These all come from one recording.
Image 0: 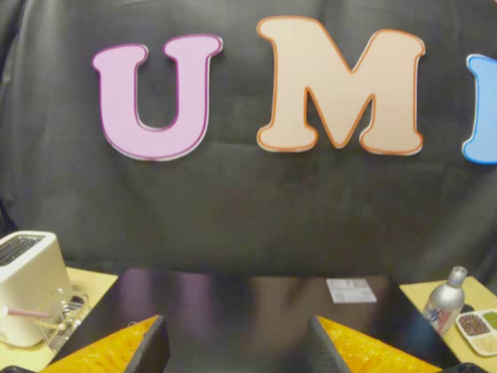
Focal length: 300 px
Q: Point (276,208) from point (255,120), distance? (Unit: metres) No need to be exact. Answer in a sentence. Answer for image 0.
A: The vector from point (276,208) to point (255,120) has a length of 0.21 meters.
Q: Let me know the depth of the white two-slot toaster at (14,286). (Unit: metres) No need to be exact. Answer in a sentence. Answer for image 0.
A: The white two-slot toaster at (14,286) lies at roughly 0.30 meters from the camera.
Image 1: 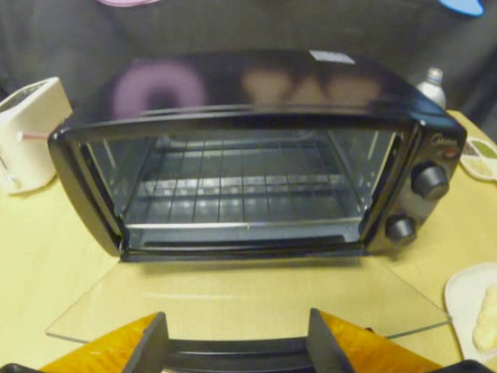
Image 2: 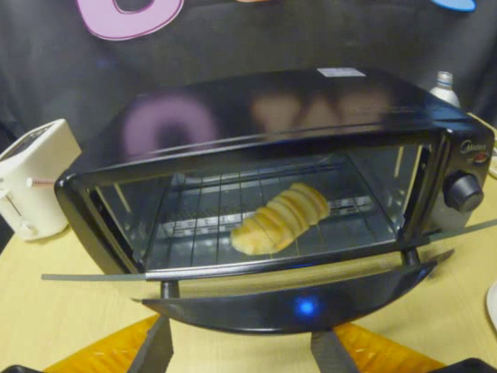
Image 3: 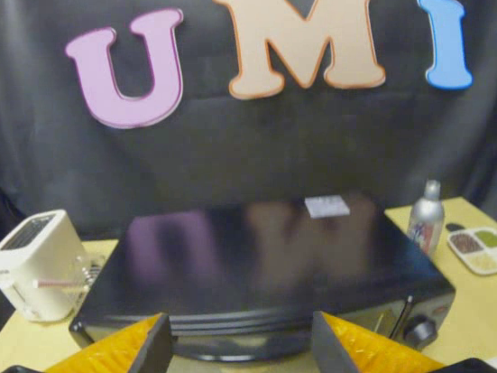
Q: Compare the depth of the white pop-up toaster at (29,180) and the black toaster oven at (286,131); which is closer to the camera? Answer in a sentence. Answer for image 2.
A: From the camera's viewpoint, the closer of the white pop-up toaster at (29,180) and the black toaster oven at (286,131) is the black toaster oven.
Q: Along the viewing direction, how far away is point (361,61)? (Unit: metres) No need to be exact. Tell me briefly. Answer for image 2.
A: The depth of point (361,61) is 0.59 meters.
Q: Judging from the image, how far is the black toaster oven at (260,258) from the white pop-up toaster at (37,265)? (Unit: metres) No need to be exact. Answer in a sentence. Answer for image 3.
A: From the black toaster oven at (260,258) to the white pop-up toaster at (37,265) it is 0.37 meters.
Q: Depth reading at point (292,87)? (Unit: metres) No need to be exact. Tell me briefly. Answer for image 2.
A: The z-distance from the camera to point (292,87) is 0.28 meters.
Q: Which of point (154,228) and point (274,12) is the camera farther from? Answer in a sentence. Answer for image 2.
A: Between point (154,228) and point (274,12), the object deeper in the scene is point (274,12).
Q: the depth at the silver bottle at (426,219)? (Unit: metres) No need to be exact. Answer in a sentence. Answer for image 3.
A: The picture puts the silver bottle at (426,219) at a depth of 0.44 meters.
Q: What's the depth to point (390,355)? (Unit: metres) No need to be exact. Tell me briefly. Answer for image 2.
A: Measured from the camera, point (390,355) is 0.09 meters away.
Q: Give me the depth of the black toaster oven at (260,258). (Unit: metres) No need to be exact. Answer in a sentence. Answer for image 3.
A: The picture puts the black toaster oven at (260,258) at a depth of 0.28 meters.
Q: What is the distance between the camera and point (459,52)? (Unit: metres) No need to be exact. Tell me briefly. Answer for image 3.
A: The camera is separated from point (459,52) by 0.52 meters.
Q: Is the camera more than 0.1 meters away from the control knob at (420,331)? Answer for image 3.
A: Yes.
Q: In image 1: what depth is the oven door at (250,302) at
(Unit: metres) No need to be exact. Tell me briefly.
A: The oven door at (250,302) sits 0.28 meters from the camera.
